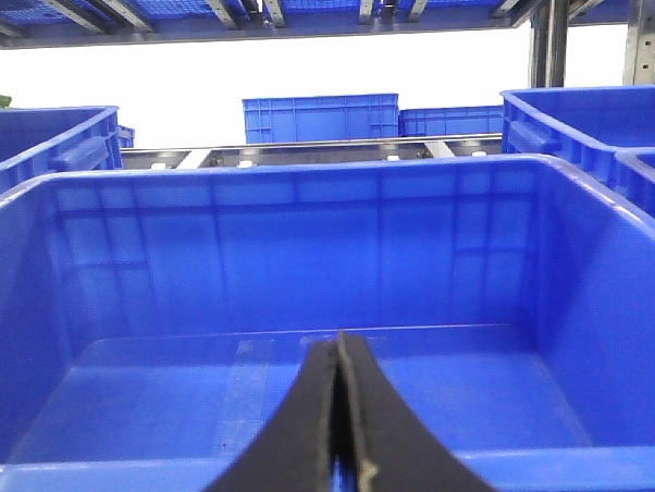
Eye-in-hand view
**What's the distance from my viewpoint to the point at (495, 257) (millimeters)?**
roughly 473 millimeters

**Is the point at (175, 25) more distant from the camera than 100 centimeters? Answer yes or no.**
yes

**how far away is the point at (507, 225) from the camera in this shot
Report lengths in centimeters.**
roughly 46.1 centimeters

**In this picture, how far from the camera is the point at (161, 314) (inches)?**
roughly 19.4 inches

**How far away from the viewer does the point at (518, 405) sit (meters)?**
roughly 0.409 meters

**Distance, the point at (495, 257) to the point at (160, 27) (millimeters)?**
roughly 1936 millimeters

